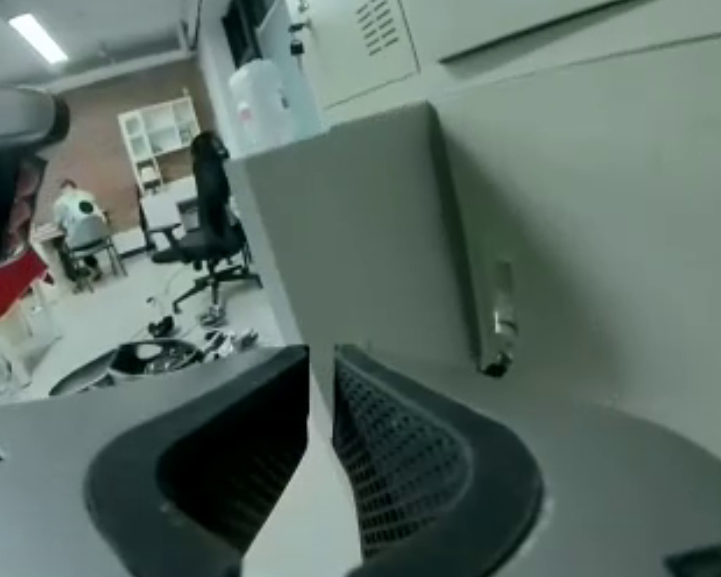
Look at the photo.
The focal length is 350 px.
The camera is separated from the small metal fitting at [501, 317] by 0.37 metres.
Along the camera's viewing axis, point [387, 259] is 0.28 metres out.
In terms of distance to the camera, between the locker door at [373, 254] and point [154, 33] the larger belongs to point [154, 33].
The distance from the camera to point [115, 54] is 3.13 metres.
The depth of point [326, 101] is 0.50 metres.
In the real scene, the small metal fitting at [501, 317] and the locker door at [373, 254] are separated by 0.18 metres, point to point.
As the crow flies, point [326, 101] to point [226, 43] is 3.89 metres.
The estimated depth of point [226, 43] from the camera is 3.15 metres.
